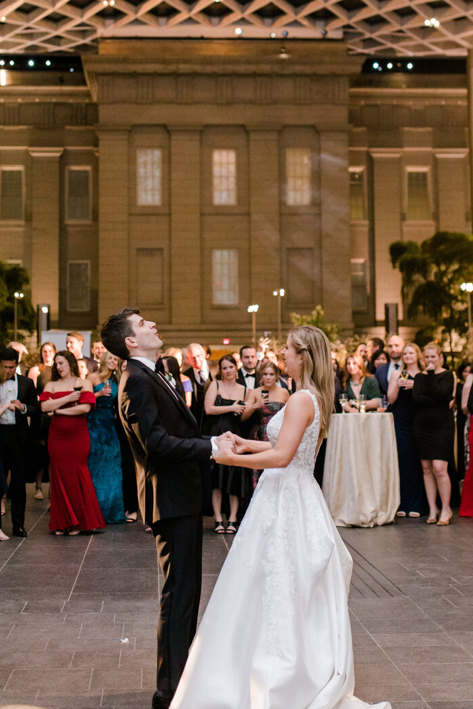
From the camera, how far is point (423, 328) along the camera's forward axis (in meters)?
46.8

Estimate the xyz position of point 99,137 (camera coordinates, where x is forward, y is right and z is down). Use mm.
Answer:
(49855, -6528, -10306)

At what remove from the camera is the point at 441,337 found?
41.0 metres

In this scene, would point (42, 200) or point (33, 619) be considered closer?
point (33, 619)

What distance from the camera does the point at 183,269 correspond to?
163 feet

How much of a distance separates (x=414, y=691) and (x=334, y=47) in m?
48.1

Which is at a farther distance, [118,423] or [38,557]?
[118,423]

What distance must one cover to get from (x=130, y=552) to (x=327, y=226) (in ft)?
137

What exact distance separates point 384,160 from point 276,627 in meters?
51.1

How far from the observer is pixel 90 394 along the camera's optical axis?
10524mm

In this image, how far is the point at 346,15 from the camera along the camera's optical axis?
156ft

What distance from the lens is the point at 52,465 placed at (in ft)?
35.0

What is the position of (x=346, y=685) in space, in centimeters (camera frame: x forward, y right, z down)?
(480, 48, 143)

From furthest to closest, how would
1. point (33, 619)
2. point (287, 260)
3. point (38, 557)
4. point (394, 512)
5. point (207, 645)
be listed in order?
point (287, 260) → point (394, 512) → point (38, 557) → point (33, 619) → point (207, 645)

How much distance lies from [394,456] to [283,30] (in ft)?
135

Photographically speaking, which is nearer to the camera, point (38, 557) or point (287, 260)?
point (38, 557)

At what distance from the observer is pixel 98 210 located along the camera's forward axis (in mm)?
52194

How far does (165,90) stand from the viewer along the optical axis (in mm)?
49522

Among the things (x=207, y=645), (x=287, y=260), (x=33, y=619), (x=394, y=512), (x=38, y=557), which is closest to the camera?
(x=207, y=645)

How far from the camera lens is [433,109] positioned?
179 feet

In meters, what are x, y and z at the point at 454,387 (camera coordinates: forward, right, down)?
(12.35, 2.51, 0.37)

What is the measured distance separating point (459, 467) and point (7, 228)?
43.4 m

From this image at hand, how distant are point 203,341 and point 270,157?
947cm
